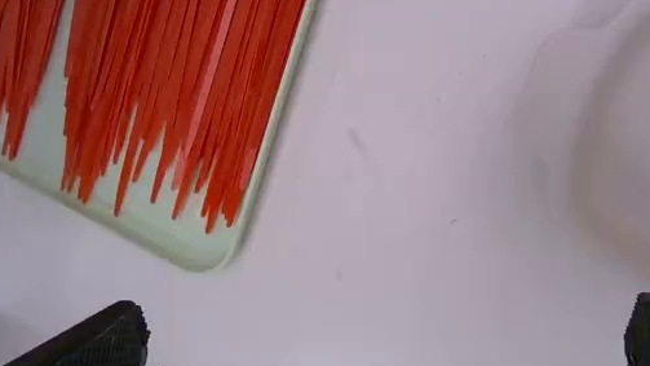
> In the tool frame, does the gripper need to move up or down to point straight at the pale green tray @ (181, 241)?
Shift down.
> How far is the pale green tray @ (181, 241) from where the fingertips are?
Close to 0.287 m.
